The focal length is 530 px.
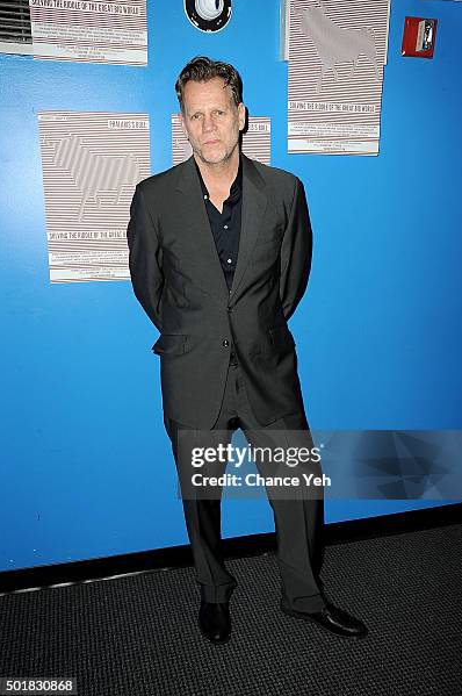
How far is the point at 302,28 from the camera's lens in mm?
2030

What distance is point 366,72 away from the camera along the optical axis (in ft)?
7.00

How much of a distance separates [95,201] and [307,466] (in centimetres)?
130

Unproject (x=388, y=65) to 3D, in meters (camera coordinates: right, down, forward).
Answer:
(0.65, -1.17, 2.18)

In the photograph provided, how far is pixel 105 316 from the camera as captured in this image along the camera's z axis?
7.05ft

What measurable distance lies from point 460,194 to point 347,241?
597 mm

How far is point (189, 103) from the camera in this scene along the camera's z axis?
5.80ft

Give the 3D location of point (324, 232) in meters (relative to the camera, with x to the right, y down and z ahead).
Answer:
(0.40, -0.50, 2.27)

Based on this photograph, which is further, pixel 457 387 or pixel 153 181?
pixel 457 387

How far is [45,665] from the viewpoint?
1911mm

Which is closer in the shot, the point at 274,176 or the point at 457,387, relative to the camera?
the point at 274,176

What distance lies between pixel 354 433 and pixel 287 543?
2.39ft

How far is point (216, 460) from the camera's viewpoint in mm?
2007

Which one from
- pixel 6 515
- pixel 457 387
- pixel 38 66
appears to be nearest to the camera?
pixel 38 66

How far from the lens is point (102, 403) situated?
2.24 m

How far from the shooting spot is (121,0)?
1.87 metres

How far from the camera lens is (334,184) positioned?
224 centimetres

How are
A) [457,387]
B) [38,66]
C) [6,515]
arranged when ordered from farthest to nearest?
[457,387] → [6,515] → [38,66]

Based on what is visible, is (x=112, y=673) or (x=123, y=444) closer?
(x=112, y=673)

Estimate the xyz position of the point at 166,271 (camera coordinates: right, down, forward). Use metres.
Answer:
(-0.23, -0.28, 1.92)

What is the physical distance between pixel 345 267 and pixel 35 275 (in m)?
1.30

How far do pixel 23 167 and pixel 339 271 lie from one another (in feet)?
4.42

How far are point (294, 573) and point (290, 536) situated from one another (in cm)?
15
